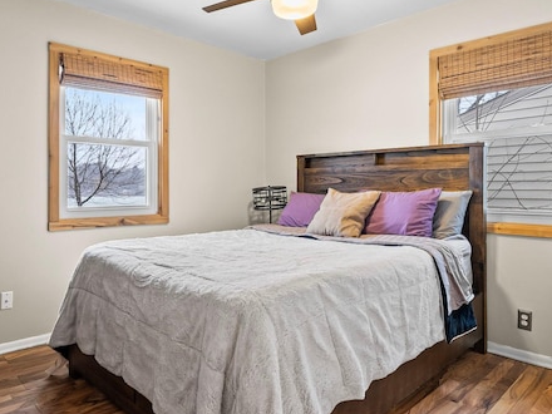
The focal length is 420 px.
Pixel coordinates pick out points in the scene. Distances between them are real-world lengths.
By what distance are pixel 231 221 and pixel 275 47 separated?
1747 millimetres

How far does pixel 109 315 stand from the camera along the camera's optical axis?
204cm

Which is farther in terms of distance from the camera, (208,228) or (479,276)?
(208,228)

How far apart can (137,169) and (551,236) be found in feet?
10.1

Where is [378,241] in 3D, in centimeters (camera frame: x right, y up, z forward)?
(63, -21, 265)

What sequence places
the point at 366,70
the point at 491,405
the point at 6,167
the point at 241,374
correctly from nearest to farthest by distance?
the point at 241,374 → the point at 491,405 → the point at 6,167 → the point at 366,70

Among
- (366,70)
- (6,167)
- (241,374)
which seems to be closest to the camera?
(241,374)

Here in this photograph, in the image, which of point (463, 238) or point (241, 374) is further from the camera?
point (463, 238)

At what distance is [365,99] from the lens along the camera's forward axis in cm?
365

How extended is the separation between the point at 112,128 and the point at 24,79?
2.44ft

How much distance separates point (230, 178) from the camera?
165 inches

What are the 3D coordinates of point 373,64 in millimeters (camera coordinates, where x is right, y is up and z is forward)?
(814, 1202, 3586)

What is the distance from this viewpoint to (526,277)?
112 inches

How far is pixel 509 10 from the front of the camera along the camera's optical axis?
2.87 meters

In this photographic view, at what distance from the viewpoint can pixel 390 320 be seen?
1.99 meters

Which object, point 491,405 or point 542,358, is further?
point 542,358

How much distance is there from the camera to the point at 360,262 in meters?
2.03

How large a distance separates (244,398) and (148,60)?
300 cm

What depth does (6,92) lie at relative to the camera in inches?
109

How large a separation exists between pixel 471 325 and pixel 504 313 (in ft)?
1.47

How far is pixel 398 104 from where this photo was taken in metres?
3.45

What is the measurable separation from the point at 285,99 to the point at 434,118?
5.18ft

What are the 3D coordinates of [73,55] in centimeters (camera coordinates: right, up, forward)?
(-150, 112, 304)
